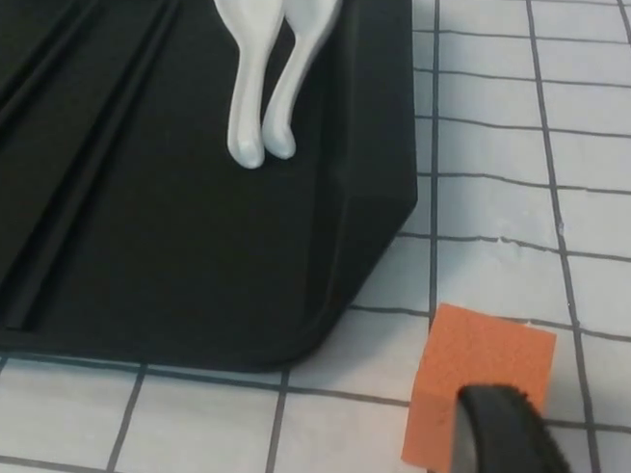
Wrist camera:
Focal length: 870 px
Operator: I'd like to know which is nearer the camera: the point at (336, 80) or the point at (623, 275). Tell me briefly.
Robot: The point at (623, 275), it seems.
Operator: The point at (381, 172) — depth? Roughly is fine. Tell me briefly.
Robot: Close to 0.34 meters.
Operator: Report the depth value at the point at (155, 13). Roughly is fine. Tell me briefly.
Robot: About 0.49 meters from the camera.
